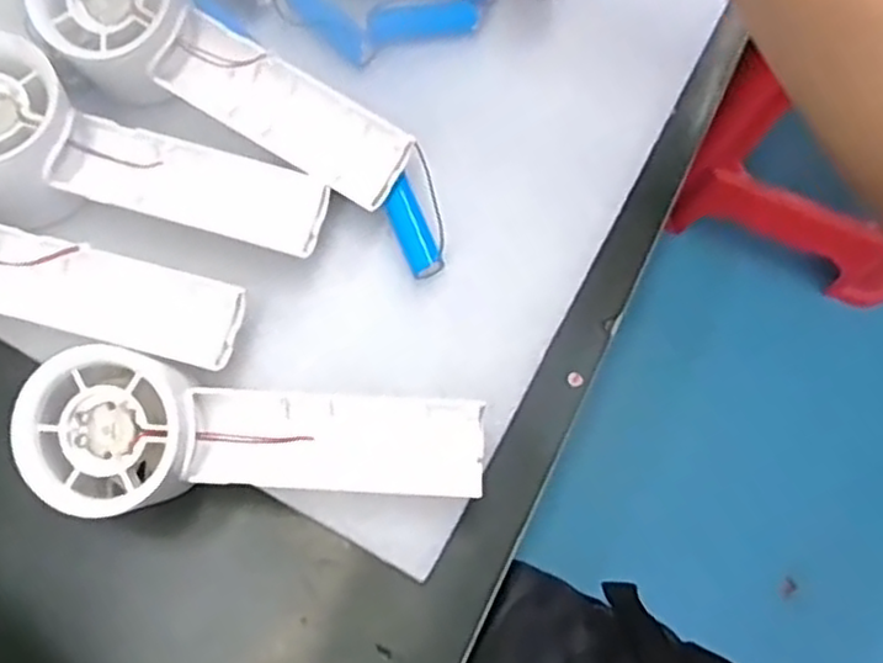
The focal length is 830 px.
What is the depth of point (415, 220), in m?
0.34
